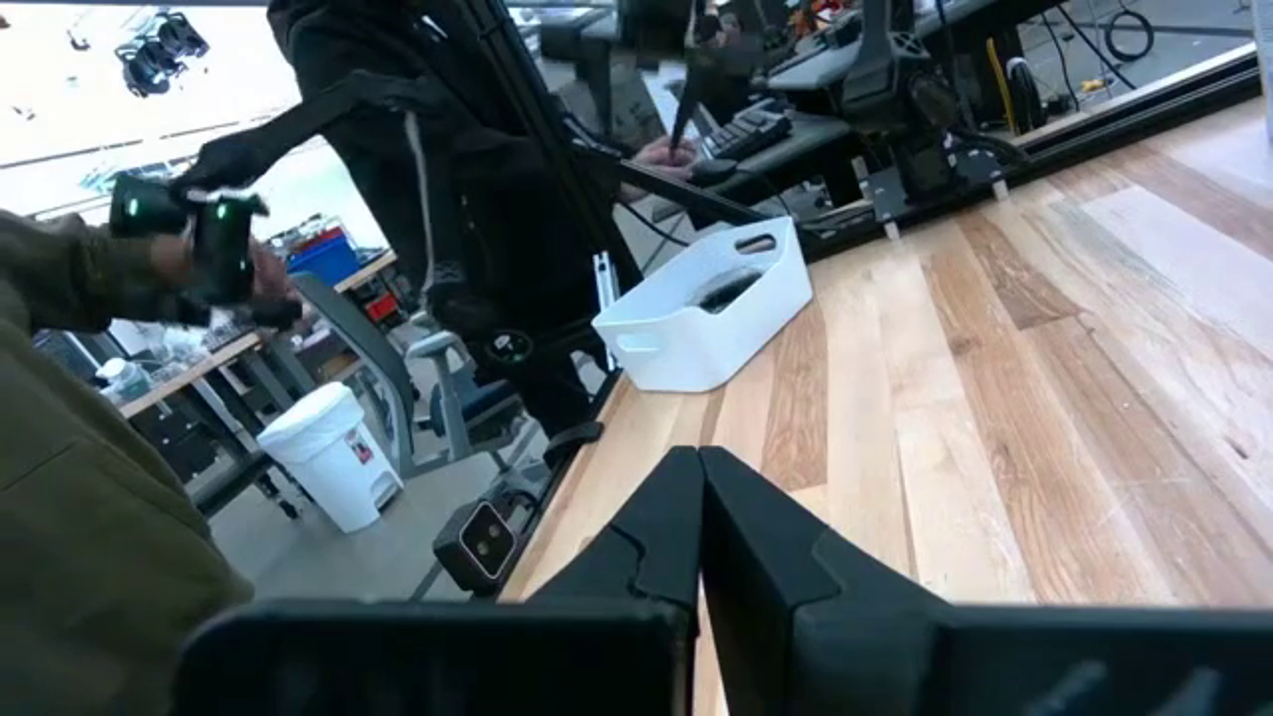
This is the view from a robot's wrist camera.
Gust hitting the dark hoodie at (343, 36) on its outward-facing side: would it move left or right in the photo? right
Which direction, right or left, would you tug the dark hoodie to get it farther from the middle of the image? left
